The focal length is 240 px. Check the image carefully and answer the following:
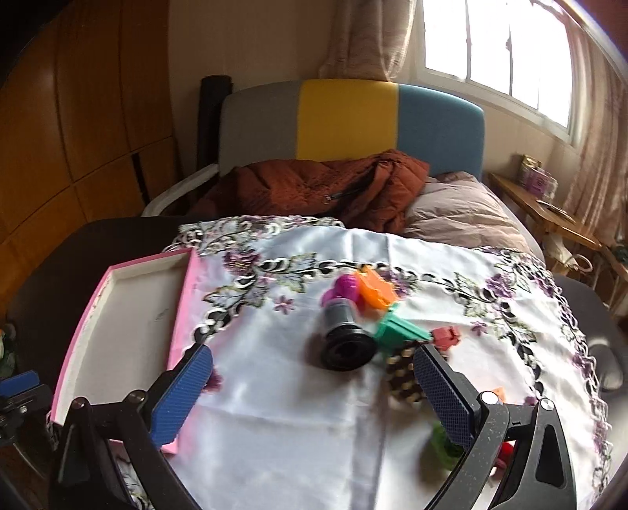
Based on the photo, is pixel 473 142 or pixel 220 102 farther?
pixel 220 102

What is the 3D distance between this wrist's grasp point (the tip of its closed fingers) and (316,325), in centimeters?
15.2

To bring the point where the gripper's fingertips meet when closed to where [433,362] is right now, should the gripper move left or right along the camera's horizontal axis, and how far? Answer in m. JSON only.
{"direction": "right", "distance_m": 0.050}

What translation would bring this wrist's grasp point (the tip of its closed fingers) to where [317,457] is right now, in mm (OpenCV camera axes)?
(3, 121, 36)

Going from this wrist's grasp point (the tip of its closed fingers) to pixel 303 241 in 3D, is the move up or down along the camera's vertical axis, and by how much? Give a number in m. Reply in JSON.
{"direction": "up", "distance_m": 0.094}

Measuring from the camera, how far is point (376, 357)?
24.6cm

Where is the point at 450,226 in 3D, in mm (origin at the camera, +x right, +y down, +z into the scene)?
(329, -114, 502)

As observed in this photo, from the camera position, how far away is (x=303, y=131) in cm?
81.5

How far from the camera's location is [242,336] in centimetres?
26.1

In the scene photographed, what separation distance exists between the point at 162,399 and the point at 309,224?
429mm

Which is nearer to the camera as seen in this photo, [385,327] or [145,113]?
[385,327]

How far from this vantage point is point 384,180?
601 millimetres

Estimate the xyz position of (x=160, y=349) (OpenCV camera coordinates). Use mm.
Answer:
(-183, 90, 239)

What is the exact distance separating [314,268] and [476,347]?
25.6 cm

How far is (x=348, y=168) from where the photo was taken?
69.0 centimetres

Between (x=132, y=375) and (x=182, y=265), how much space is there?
201 mm

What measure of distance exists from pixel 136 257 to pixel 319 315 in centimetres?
39.4

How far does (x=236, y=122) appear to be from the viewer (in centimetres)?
85.7

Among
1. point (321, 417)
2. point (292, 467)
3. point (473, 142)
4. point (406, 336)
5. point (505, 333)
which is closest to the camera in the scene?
point (292, 467)

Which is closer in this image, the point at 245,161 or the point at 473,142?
the point at 473,142

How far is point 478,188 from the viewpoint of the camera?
0.595 m

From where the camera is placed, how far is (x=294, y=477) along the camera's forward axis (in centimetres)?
14.9

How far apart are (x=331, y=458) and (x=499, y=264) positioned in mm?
441

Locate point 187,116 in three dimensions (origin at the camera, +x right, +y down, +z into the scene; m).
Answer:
(-0.761, -0.959, 1.087)

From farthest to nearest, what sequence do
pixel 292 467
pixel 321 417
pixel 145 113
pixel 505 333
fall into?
pixel 145 113
pixel 505 333
pixel 321 417
pixel 292 467

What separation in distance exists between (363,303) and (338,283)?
4.9 centimetres

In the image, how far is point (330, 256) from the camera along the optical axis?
0.380 m
